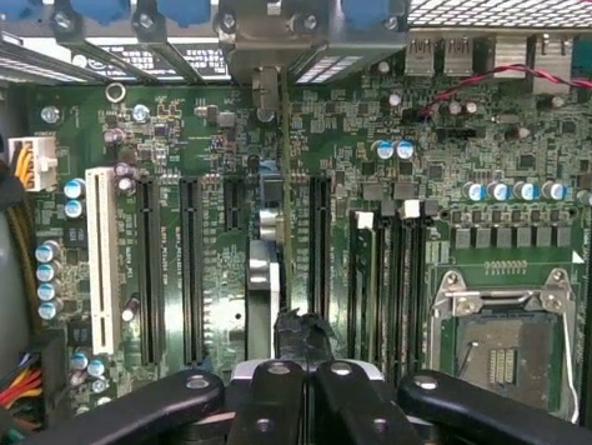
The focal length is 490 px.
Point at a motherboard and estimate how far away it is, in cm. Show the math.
Location: (431, 234)
Endpoints: (36, 231), (590, 238)
Size in the image = sqrt((590 - 36)**2 + (238 - 231)**2) = 554 px
True size ~ 27.4 cm
Distance = focal length * true size / size in the image = 490 * 27.4 / 554 = 24.2 cm
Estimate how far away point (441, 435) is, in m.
0.10
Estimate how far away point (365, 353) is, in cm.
24.4
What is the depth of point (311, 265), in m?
0.24
